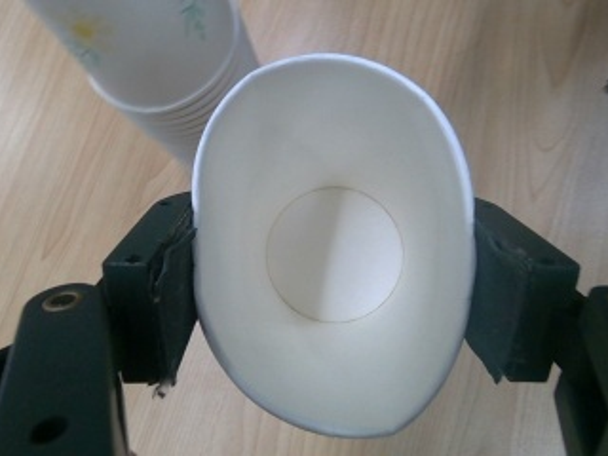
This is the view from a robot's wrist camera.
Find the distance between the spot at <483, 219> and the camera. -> approx. 9.2 cm
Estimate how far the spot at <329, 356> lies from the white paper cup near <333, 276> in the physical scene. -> approx. 3.4 cm
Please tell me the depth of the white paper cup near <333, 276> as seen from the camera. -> approx. 14.2 cm
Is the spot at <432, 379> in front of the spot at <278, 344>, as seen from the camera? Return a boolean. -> true
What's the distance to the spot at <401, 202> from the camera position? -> approx. 12.9 cm
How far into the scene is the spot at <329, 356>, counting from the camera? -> approx. 11.4 cm
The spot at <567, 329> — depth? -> approx. 7.7 cm
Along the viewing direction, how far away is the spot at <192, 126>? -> approx. 18.8 cm
